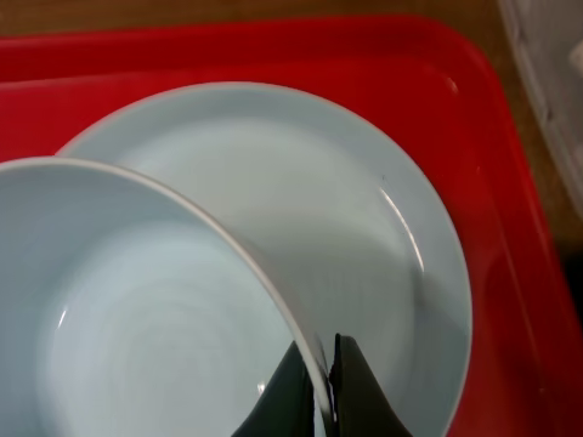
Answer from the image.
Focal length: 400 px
Operator: Out of the point at (437, 248) and the point at (41, 376), which one is the farther away?
Robot: The point at (437, 248).
Operator: How far is the point at (437, 248) away from the point at (162, 222) in cm?
Robot: 11.7 centimetres.
Operator: Distance of the point at (162, 222) from the lens in cm?
Robot: 14.3 centimetres.
Operator: How much distance separates the camera from the point at (71, 140) in cm?
Robot: 17.9 centimetres.
Operator: From where this photo was taken, how far away is the point at (233, 299) in cm?
Robot: 14.7 centimetres.
